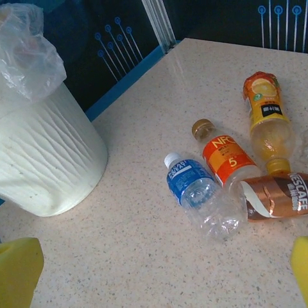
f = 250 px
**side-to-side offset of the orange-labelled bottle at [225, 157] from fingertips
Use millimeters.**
89mm to the right.

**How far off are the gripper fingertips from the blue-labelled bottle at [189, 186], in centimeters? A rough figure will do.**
Around 26cm.

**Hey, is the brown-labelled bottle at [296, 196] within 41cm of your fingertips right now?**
Yes.

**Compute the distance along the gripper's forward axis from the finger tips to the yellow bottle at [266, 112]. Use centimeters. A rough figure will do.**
Around 31cm.

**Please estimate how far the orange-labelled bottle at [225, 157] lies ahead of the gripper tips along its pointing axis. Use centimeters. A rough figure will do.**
Around 26cm.

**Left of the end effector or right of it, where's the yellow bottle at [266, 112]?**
Right.

